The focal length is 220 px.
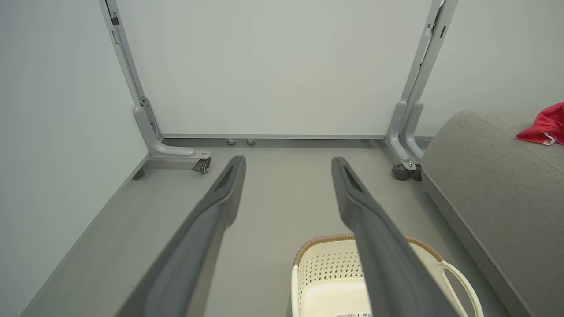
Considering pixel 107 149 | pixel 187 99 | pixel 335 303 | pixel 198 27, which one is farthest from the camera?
pixel 187 99

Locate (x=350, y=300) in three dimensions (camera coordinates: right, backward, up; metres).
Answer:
(0.155, -0.473, -0.336)

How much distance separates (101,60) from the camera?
522 millimetres

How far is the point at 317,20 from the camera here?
65.1 centimetres

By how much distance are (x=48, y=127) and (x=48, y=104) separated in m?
0.045

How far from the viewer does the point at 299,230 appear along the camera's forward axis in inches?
24.41

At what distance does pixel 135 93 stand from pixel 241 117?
35.0 centimetres

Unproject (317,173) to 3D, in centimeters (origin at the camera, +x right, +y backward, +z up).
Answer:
(13.6, -81.8, -8.4)

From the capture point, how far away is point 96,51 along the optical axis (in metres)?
0.506

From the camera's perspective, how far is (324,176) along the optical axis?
802 millimetres

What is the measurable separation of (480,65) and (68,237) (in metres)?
1.320

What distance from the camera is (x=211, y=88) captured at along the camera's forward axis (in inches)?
29.83

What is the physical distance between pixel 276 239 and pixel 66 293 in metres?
0.514

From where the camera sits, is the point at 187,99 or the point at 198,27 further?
the point at 187,99

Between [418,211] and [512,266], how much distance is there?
0.291 metres

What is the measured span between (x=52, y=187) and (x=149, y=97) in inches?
17.51

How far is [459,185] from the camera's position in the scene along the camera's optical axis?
1.750 feet

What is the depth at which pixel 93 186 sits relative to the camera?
518 mm

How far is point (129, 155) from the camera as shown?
65.1 cm

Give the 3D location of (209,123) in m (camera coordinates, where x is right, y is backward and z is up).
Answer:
(-0.281, -0.838, 0.108)

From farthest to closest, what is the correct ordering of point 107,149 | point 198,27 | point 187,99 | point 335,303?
point 187,99 > point 198,27 > point 107,149 > point 335,303

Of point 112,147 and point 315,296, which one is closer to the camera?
point 315,296

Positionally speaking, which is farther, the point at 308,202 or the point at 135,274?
the point at 308,202
